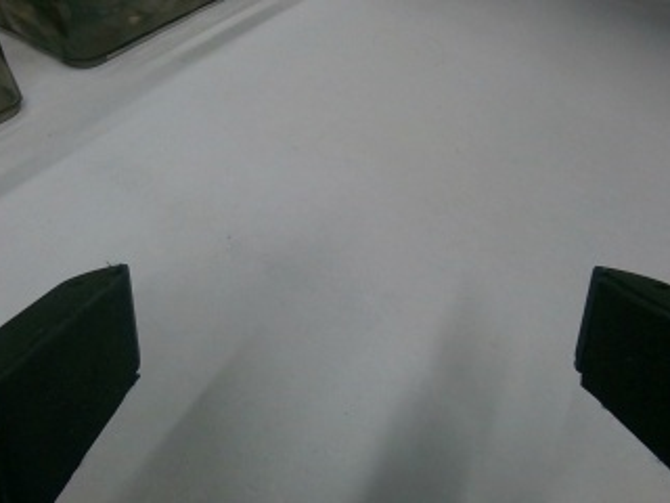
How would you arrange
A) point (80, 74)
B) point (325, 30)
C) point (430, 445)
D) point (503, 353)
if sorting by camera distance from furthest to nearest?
point (325, 30) > point (80, 74) > point (503, 353) > point (430, 445)

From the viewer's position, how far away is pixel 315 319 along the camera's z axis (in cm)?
13.5

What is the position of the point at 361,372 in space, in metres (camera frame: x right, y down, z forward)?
(0.007, 0.033, 0.127)

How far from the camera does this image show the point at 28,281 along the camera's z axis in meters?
0.126

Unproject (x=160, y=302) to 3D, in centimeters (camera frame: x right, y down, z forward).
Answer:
(-5.1, 1.5, 12.9)

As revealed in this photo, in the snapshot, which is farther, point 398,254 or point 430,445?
point 398,254

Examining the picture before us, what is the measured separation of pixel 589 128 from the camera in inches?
8.72

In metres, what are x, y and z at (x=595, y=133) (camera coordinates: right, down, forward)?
(0.124, -0.056, 0.220)

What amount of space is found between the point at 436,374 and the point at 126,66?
0.588 feet

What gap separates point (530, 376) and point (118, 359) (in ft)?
0.369

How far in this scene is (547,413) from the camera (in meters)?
0.128

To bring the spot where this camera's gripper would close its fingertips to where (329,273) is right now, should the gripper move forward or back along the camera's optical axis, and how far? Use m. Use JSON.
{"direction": "forward", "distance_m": 0.032}

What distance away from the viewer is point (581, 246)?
172 mm

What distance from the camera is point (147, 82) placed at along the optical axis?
190 millimetres

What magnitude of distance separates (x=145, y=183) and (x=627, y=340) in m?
0.145

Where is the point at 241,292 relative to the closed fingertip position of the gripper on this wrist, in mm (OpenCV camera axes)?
(-33, 5, 22)

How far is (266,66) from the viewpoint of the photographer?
212 mm

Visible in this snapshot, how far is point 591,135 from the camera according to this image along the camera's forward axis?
0.219 meters

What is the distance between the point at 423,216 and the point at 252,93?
0.094 metres

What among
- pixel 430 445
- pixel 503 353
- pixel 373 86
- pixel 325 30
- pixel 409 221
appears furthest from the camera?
pixel 325 30

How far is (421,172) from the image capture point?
18.3 centimetres

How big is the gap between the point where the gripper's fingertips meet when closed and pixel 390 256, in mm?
43

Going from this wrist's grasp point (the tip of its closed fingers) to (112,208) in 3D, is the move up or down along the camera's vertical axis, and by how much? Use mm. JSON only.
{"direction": "up", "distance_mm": 22}

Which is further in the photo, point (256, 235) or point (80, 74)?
point (80, 74)

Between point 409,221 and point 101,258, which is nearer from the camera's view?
point 101,258
